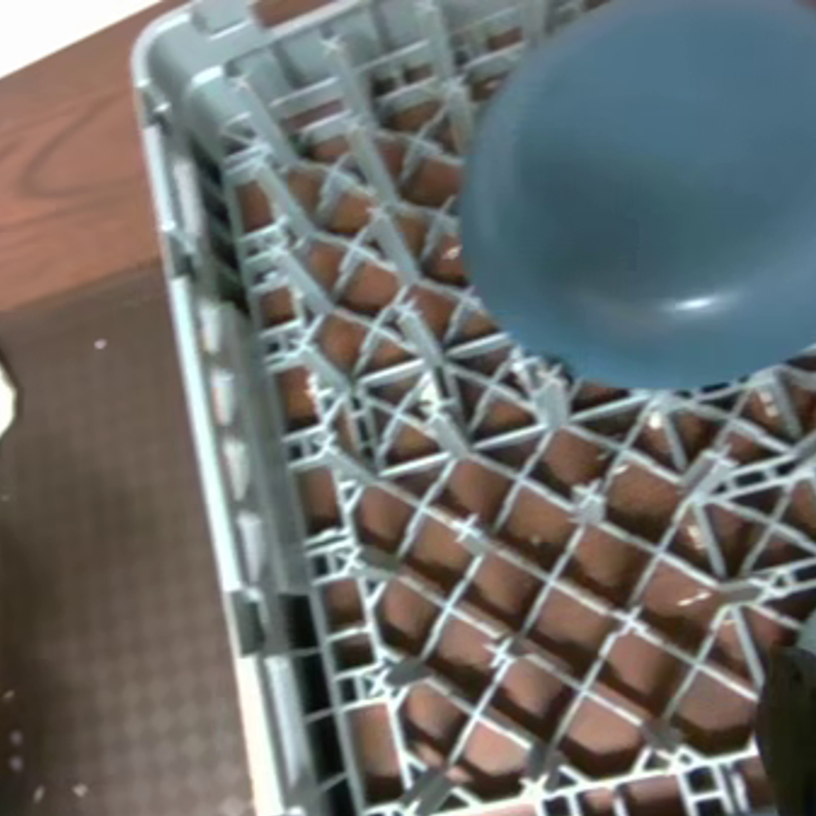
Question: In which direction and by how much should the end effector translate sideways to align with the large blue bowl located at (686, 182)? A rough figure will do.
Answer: 5 inches to the right

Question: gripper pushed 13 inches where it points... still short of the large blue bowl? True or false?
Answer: false

